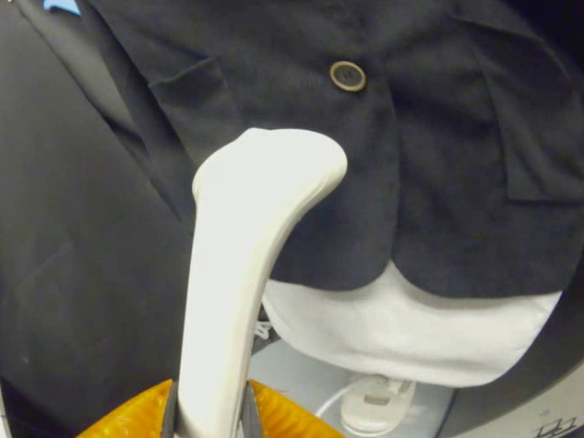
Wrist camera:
Distance of the dark jacket @ <428, 177> from the lens? (Unit: centimetres)
=> 18.1 cm
Please determine whether the garment steamer @ <232, 299> is closer to the camera than the spot at pixel <103, 403>. (yes/no)
=> yes
How much depth separates the spot at pixel <461, 254> from the spot at pixel <172, 237>? (Unit: centimetres)
=> 79.1 cm
Find the distance between the spot at pixel <82, 70> and the camera. (Unit: centimetres)
=> 61.7 cm
How much deeper does the spot at pixel <24, 395> sit in the image than the spot at pixel <283, 266>? (Unit: centimetres)
=> 25.4 cm
